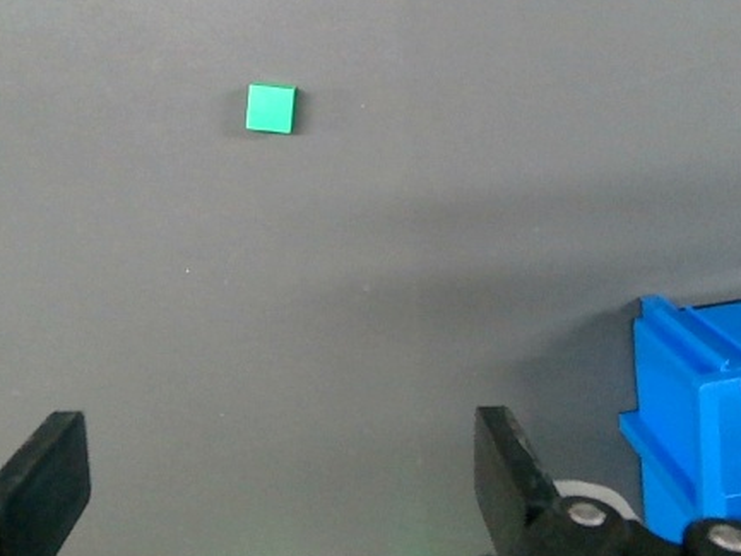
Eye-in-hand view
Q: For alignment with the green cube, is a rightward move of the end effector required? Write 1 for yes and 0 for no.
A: 0
